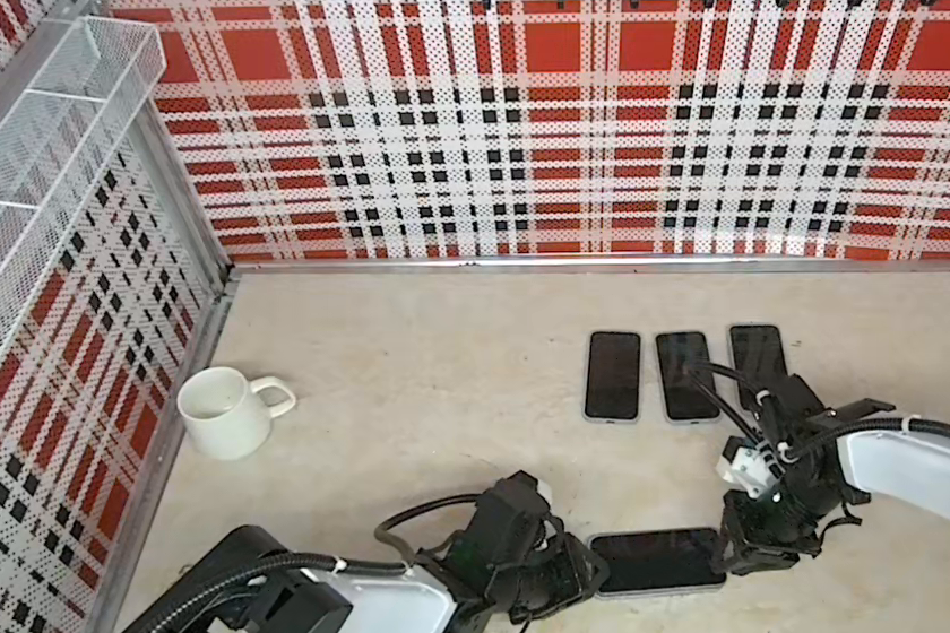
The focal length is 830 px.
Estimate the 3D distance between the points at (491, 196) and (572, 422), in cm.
36.5
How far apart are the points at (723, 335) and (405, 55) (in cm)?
55.4
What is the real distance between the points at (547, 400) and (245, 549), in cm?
59.9
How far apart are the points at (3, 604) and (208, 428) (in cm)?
27.0
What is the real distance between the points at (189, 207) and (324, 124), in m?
0.237
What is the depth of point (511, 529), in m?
0.733
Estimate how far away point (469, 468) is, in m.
1.010
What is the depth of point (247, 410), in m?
0.989
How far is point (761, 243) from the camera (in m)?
1.274
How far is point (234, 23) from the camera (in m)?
0.972
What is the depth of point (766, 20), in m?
0.987
